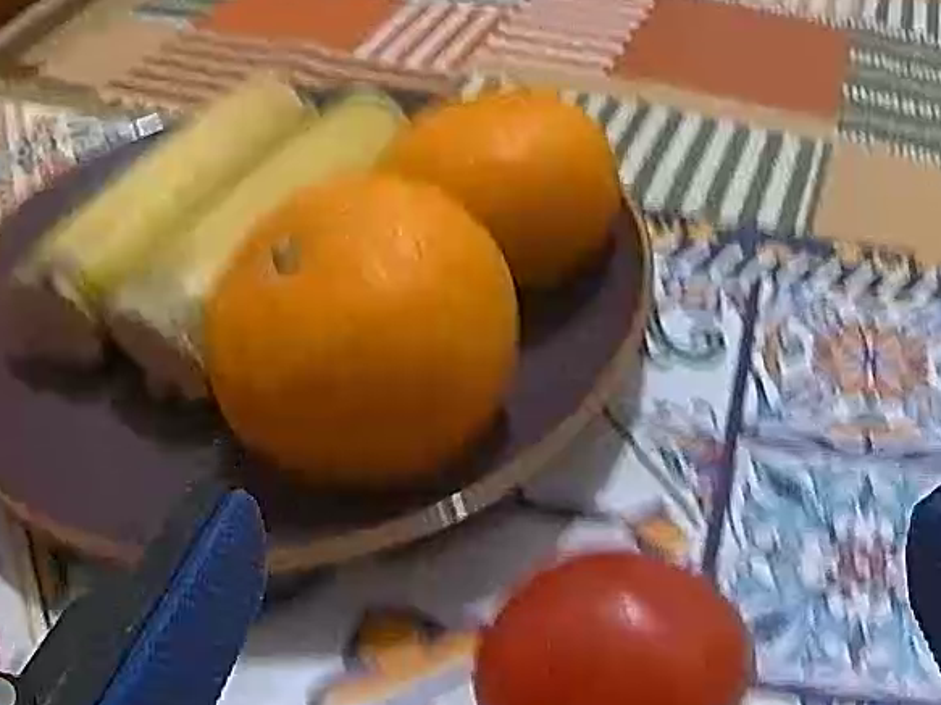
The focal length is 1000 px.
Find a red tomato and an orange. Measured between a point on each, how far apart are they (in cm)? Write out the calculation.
Red tomato: pixel (612, 667), depth ≈ 15.0 cm
Orange: pixel (362, 331), depth ≈ 18.0 cm
Offset across the image ≈ 6.9 cm
Depth offset = 18.0 − 15.0 = 3.0 cm
Total distance = √(offset across the image² + depth offset²) = √(6.9² + 3.0²) = 7.5 cm
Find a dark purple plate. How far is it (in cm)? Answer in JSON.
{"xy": [84, 455], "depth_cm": 21.6}
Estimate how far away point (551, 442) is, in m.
0.208
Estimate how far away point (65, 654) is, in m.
0.075
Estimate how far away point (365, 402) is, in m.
0.182
